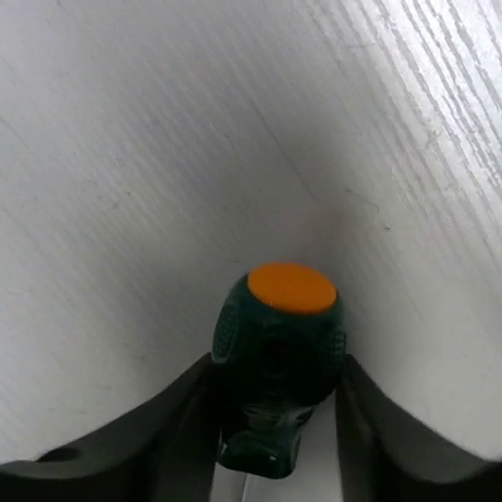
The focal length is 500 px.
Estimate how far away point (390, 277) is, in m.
0.14
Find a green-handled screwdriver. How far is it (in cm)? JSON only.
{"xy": [280, 335], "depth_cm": 11.6}
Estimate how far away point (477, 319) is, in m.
0.14
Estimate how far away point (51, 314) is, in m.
0.15
